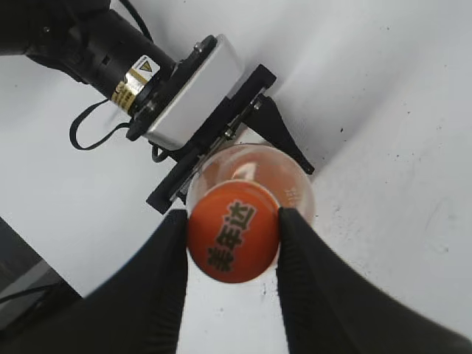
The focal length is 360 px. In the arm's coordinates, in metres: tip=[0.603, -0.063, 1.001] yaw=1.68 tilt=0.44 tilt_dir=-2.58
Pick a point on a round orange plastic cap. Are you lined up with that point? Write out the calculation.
Round orange plastic cap: pixel (234, 233)
Going straight down, the gripper lands at: (234, 239)
Error right in the picture ≈ 0.003 m
Error up in the picture ≈ 0.007 m
Picture right, in the arm's axes = (cos(yaw), sin(yaw)) = (cos(1.68), sin(1.68)) = (-0.109, 0.994)
Picture up, in the arm's axes = (-sin(yaw), cos(yaw)) = (-0.994, -0.109)
Move = error right × picture right + error up × picture up = 0.003 × (-0.109, 0.994) + 0.007 × (-0.994, -0.109) = (-0.007, 0.002) m
Goal = tip + move = (0.603, -0.063) + (-0.007, 0.002) = (0.596, -0.061) m
Length of the move = √((-0.007)² + 0.002²) = 0.007 m
Lined up (within 0.02 m)? 0.007 < 0.02, so yes
